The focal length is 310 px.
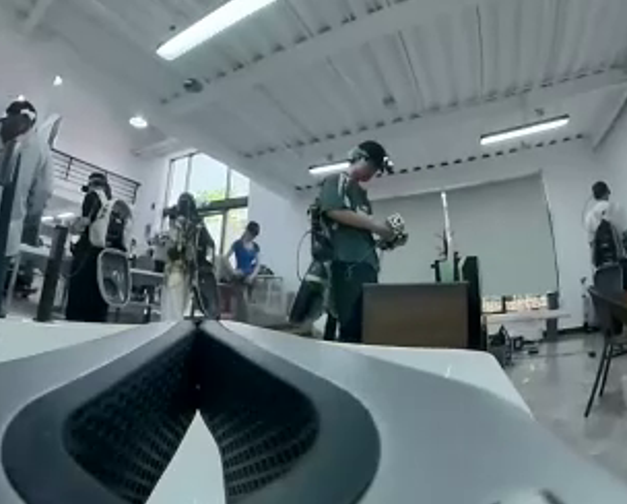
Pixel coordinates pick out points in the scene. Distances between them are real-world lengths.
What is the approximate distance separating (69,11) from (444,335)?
360.3cm

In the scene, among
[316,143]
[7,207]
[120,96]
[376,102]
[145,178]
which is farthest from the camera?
[145,178]

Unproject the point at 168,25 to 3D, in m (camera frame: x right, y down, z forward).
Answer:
(-1.187, -1.997, 2.071)

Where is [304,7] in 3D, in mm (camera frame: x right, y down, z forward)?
(62, -1976, 2129)

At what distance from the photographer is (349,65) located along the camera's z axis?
9.648ft

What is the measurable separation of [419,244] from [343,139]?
2.318 meters

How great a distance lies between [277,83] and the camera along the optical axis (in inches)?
123.31

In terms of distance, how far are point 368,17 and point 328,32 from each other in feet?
1.209

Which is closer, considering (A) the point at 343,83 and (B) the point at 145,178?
(A) the point at 343,83

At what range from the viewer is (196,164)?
546.7cm

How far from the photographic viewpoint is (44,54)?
179.9 centimetres

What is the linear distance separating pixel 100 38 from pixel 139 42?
45.9cm

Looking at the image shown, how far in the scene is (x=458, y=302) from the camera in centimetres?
144.4

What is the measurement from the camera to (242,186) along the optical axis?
5462 millimetres

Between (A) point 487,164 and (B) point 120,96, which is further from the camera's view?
(A) point 487,164

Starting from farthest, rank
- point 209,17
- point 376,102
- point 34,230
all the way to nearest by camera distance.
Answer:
point 376,102 > point 34,230 > point 209,17

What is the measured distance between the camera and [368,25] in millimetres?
2274

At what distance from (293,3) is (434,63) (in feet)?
5.498

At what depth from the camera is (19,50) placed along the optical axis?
1643 mm

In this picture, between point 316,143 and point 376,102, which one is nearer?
point 376,102

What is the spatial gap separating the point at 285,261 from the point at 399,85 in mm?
3490

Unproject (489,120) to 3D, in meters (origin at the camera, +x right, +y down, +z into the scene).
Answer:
(2.497, -1.592, 4.061)

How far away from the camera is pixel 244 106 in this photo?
11.461 ft
